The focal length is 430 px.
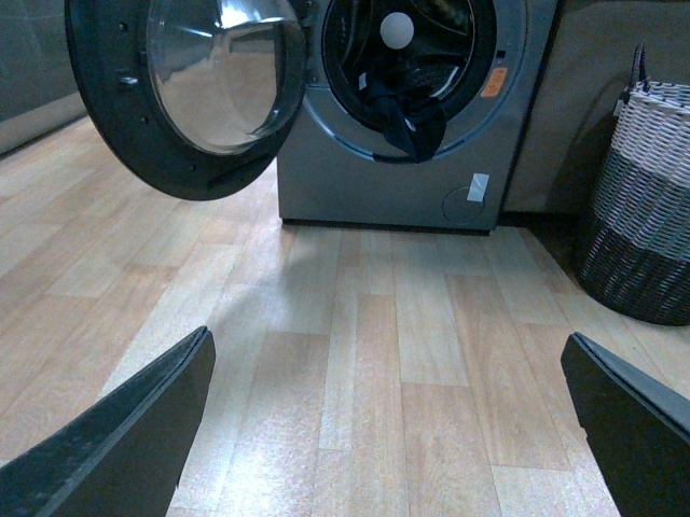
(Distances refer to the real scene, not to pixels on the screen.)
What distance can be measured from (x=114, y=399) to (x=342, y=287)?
95.0cm

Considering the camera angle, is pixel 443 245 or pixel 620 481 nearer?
pixel 620 481

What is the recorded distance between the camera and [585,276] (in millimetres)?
1068

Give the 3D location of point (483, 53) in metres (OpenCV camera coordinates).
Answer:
(0.312, -0.475, 0.959)

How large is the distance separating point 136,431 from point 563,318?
105.6 cm

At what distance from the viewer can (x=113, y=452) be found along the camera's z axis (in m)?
0.065

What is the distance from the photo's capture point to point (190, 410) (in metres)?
0.090

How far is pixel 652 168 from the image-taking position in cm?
87.5

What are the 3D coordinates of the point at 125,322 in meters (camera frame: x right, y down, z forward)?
(-0.451, 0.119, 0.882)

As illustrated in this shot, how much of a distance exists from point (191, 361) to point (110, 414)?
0.019 metres

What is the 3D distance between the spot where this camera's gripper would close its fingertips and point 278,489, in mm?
598

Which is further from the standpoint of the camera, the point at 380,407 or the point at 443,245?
the point at 443,245

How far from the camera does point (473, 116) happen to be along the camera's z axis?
1034 millimetres

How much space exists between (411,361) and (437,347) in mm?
71

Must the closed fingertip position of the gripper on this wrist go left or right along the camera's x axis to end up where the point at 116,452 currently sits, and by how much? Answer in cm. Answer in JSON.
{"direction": "left", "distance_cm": 4.6}

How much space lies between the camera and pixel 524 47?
0.949 m

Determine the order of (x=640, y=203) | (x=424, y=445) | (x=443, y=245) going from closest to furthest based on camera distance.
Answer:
1. (x=424, y=445)
2. (x=640, y=203)
3. (x=443, y=245)

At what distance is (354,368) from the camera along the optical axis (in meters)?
0.816

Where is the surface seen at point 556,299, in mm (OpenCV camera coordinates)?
(512, 85, 1032)

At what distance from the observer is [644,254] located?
0.926 metres

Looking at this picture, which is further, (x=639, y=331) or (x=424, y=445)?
(x=639, y=331)

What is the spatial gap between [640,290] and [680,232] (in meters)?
0.156

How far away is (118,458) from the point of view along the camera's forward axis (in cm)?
6.6

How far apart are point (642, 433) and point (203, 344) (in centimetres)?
8.8

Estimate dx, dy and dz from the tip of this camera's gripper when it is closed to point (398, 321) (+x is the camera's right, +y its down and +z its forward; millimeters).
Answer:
(107, 105, 833)

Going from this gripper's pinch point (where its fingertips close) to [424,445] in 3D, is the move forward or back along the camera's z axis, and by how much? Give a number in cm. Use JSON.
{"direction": "forward", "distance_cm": 58.1}

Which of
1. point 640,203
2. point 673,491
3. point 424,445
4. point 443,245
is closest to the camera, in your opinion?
point 673,491
